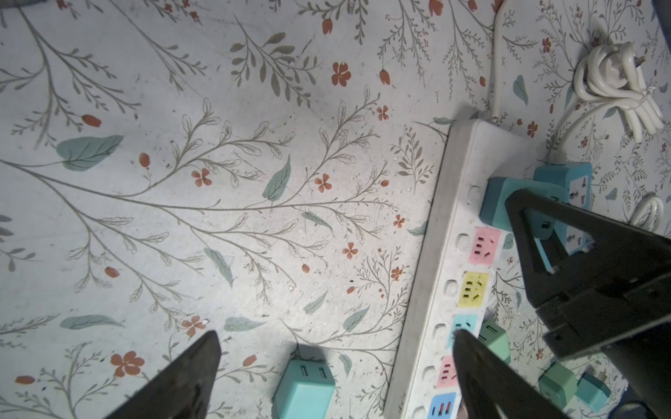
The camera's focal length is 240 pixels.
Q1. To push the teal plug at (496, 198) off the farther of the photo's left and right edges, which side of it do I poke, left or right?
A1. right

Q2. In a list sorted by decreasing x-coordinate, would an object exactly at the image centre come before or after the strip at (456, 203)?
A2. after

